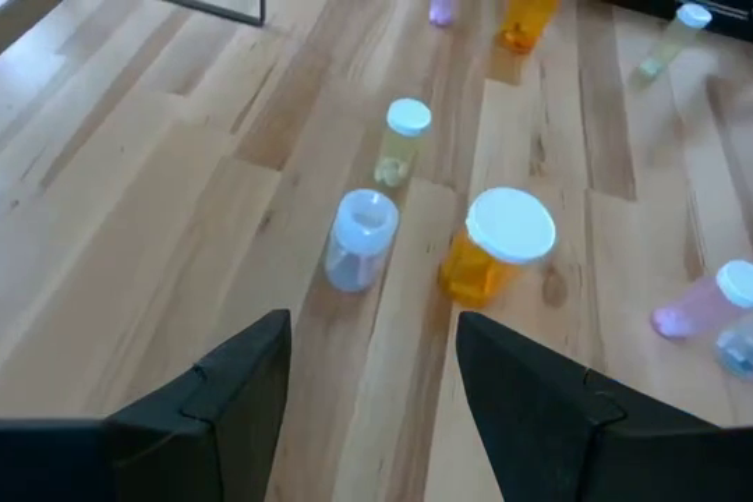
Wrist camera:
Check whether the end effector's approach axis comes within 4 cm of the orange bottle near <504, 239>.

no

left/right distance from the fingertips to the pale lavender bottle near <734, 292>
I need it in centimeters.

20.3 cm to the right

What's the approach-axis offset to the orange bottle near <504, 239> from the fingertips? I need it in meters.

0.120 m

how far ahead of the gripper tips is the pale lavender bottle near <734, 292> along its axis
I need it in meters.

0.126 m

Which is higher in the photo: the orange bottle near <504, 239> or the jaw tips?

the orange bottle near <504, 239>

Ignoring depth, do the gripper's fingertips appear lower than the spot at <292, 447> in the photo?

no

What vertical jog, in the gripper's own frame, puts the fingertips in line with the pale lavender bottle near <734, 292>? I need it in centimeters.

4.7 cm down

